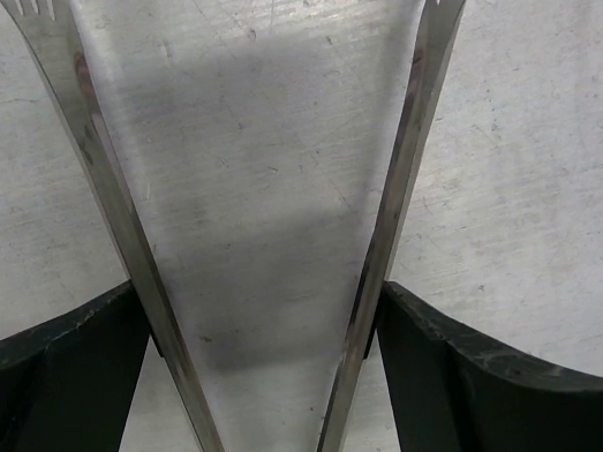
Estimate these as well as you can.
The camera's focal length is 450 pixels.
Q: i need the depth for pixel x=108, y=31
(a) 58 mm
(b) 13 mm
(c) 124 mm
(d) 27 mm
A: c
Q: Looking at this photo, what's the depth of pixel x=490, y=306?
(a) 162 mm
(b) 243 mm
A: a
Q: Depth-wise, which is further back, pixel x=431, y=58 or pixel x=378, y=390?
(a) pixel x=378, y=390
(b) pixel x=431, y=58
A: a
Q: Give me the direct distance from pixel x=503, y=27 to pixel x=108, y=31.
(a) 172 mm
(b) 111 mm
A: b
